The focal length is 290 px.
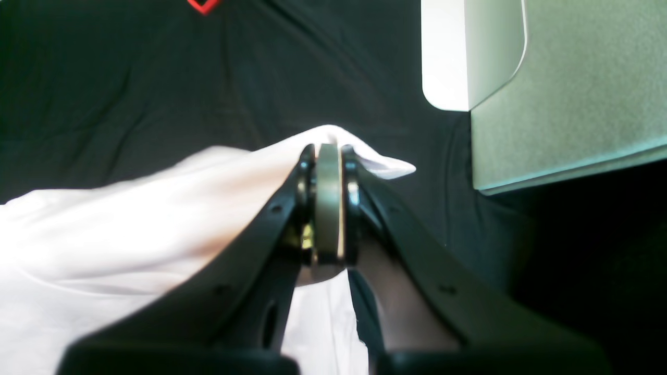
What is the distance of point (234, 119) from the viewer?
33.3 centimetres

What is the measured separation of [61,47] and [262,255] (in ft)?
1.447

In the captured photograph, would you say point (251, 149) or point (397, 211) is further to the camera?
point (251, 149)

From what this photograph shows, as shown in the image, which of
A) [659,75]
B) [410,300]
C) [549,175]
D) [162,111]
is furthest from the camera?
[162,111]

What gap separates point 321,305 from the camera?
287 millimetres

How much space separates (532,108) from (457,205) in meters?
0.127

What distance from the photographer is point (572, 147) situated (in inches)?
8.92

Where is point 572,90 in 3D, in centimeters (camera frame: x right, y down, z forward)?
(19.4, -8.0, 23.1)

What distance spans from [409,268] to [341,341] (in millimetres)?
263

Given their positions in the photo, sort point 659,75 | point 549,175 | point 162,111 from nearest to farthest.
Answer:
1. point 659,75
2. point 549,175
3. point 162,111

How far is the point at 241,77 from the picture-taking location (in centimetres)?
34.2

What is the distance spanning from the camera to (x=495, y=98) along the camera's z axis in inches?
12.45

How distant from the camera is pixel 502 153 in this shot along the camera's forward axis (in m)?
0.301

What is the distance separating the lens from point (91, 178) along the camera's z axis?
1.014 ft

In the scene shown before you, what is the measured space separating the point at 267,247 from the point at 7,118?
435 millimetres

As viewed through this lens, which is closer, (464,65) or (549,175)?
(549,175)

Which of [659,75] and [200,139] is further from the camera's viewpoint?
[200,139]

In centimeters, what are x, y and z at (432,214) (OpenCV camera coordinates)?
(11.5, 3.2, 33.6)

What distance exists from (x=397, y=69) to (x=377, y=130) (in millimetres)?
89

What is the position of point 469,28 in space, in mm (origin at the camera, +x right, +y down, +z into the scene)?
(177, -207, 370)

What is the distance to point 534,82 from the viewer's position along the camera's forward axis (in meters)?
0.268

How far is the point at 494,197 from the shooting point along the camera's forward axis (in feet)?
1.133

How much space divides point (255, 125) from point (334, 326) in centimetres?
23.7
